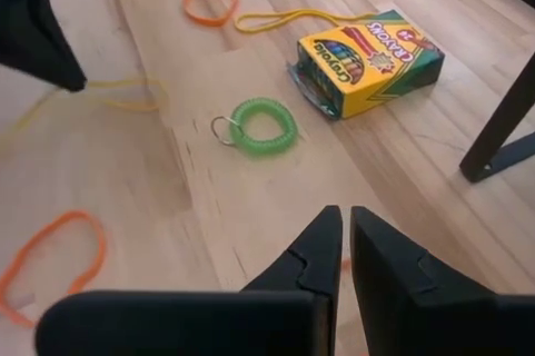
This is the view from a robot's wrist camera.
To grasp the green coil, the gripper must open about 4.9 centimeters.
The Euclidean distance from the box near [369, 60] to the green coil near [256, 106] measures 9.5 centimeters.
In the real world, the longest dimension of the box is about 11.1 centimeters.
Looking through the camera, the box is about 27.9 centimeters away.
